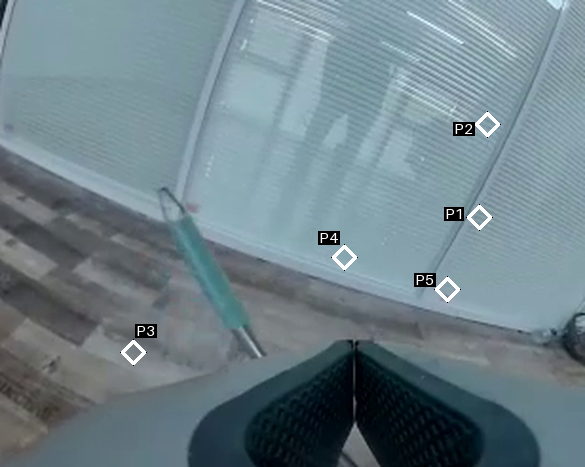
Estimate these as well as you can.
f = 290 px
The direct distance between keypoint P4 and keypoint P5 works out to 489 mm.
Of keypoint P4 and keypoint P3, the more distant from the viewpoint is keypoint P4.
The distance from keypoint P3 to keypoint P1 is 1192 mm.
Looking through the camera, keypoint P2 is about 829 mm away.
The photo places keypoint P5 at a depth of 1123 mm.
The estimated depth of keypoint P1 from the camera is 970 mm.
